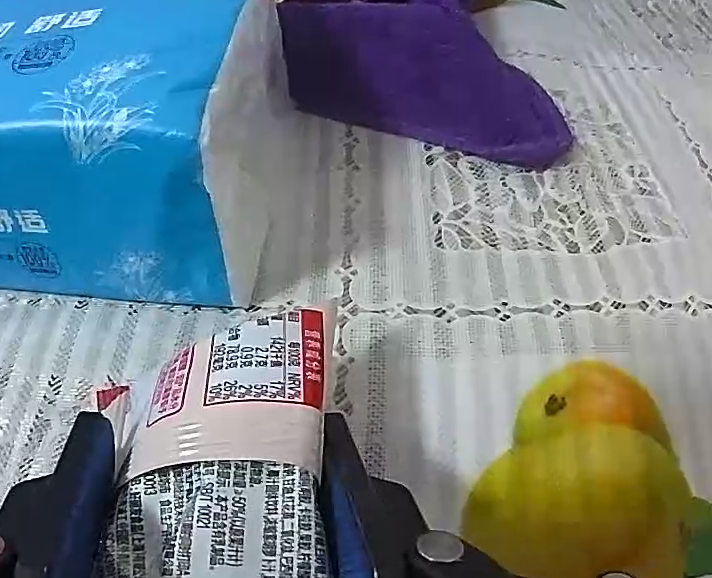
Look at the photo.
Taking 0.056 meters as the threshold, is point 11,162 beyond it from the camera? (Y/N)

Y.

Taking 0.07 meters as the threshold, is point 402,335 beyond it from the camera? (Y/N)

Y.

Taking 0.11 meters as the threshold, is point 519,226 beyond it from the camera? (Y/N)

Y.

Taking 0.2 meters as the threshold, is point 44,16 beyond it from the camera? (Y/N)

N.

